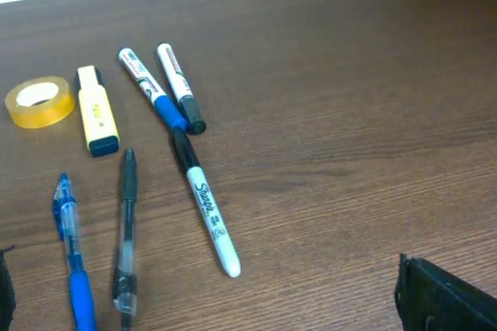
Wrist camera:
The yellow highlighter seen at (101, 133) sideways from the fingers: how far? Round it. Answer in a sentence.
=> The side-to-side move that centers the gripper on the yellow highlighter seen at (101, 133) is 3 inches left.
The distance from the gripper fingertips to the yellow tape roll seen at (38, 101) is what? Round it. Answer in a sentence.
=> The Euclidean distance from the gripper fingertips to the yellow tape roll seen at (38, 101) is 12 inches.
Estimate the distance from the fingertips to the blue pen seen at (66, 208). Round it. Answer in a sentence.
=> The blue pen seen at (66, 208) is located 8 inches from the end effector's fingertips.
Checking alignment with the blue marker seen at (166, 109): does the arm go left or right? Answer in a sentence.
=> From the hand's current position, the blue marker seen at (166, 109) is to the left.
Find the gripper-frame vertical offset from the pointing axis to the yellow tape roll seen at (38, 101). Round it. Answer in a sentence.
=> The up/down offset of the yellow tape roll seen at (38, 101) from the tool axis, in the gripper's own frame, is 2 inches down.
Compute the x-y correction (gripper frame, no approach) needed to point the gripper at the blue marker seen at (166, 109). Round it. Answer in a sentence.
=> The in-plane displacement from the gripper axis to the blue marker seen at (166, 109) amounts to 1 inch left and 2 inches down.
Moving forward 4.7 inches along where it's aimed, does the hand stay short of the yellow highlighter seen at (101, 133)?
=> yes
